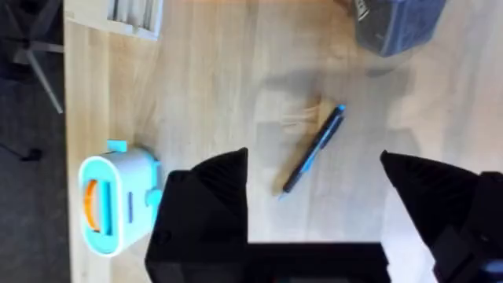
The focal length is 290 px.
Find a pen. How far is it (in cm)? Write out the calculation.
Position in the image: (334, 120)
Edge pixels: (279, 197), (344, 106)
Span in the image = √((344 - 279)² + (197 - 106)²) = 112 px
Real span ≈ 14.6 cm
Depth = focal length · real span / span in the image = 290 · 14.6 / 112 = 37.8 cm
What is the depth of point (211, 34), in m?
0.388
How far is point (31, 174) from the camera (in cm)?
174.7
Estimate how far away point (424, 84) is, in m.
0.322
